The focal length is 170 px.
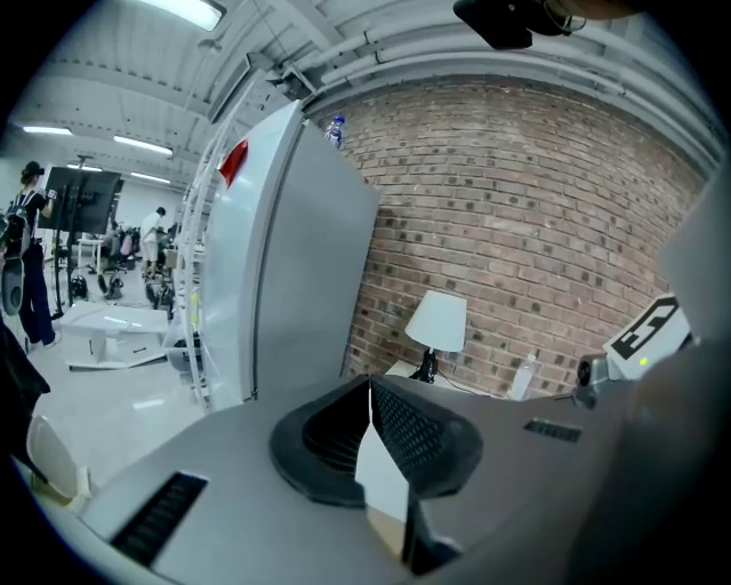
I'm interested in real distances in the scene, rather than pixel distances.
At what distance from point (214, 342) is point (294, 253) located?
0.438 meters

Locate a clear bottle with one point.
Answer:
(523, 375)

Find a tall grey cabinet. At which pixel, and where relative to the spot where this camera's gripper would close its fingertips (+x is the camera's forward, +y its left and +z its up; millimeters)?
(287, 264), offset (336, 234, 126)

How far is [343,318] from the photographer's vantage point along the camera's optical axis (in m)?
0.764

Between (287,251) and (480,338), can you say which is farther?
(480,338)

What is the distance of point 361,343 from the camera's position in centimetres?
88.9

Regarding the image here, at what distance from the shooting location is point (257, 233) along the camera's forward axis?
1.131 feet

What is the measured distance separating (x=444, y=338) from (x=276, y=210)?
590 millimetres

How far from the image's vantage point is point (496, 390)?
58.2 centimetres

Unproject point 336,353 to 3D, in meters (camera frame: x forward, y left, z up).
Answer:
(0.788, 0.160, -0.297)

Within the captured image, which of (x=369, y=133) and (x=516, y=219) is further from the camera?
(x=369, y=133)

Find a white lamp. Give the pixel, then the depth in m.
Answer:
(439, 326), 0.521 m

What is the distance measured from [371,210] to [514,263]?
0.634m

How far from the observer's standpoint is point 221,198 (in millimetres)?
460

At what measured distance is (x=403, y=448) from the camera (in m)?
0.069

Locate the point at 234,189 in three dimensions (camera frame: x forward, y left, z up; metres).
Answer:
(0.394, 0.401, 0.302)

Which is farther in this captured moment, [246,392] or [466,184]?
[466,184]

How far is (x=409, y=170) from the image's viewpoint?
764 mm

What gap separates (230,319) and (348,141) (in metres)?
1.240

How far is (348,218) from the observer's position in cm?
61.5
